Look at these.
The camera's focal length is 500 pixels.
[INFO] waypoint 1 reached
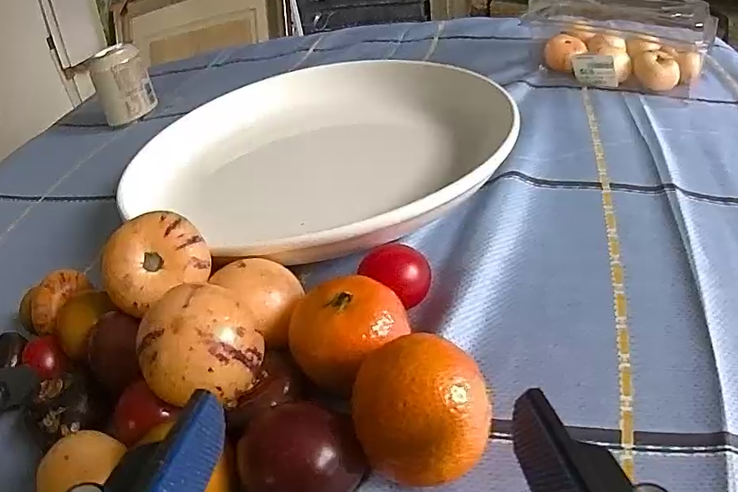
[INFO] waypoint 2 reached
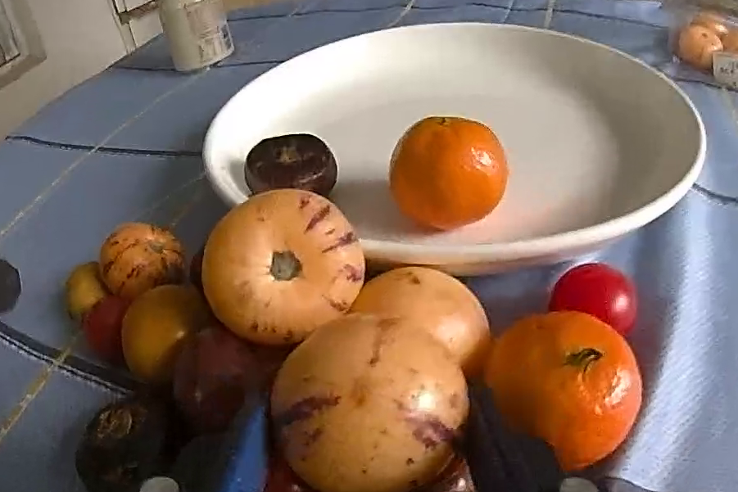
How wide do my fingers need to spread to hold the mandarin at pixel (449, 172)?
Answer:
4.6 centimetres
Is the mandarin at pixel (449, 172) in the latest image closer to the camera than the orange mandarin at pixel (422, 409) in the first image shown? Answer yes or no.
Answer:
No
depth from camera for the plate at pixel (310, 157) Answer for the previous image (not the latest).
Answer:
34.3 centimetres
